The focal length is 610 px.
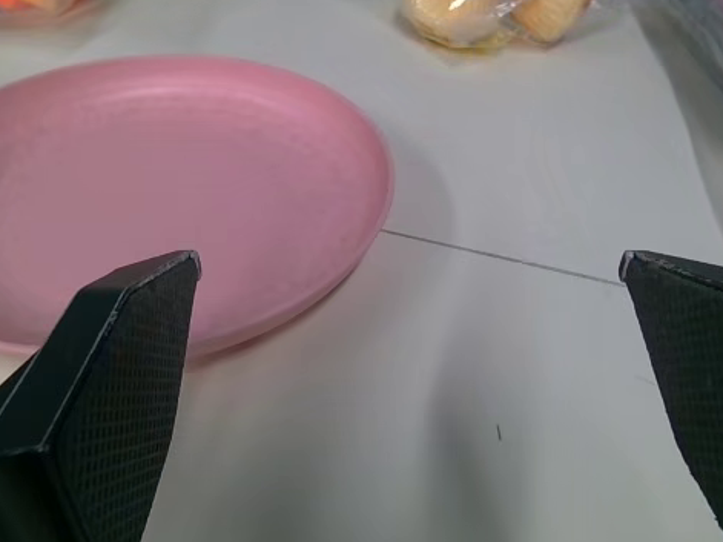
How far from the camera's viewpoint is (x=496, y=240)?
0.261m

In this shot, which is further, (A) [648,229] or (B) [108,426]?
(A) [648,229]

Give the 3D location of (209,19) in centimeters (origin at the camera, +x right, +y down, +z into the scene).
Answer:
(-10.8, -17.9, 41.5)

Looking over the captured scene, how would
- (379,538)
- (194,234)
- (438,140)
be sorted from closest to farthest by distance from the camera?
1. (379,538)
2. (194,234)
3. (438,140)

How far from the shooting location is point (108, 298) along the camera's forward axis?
72mm

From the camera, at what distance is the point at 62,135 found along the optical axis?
0.279 meters

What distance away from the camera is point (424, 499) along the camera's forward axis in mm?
172

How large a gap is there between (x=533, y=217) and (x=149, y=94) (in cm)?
20.1

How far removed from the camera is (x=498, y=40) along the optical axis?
0.416 meters

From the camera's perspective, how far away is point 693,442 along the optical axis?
8.8 cm

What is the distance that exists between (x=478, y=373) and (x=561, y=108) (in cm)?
21.4

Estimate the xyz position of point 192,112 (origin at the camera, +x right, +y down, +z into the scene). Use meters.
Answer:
(-0.086, -0.081, 0.302)

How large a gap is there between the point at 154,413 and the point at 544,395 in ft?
0.494

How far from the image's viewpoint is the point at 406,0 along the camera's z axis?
0.395 meters

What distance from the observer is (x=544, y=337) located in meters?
0.222

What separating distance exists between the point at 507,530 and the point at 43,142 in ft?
0.831

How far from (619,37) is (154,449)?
455 mm

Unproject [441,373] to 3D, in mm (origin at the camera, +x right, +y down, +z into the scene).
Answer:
(26, 34, 205)

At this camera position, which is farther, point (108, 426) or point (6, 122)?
point (6, 122)

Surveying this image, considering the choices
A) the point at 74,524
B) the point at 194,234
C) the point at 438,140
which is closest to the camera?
the point at 74,524

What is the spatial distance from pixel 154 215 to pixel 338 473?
0.132 meters

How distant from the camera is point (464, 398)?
198mm
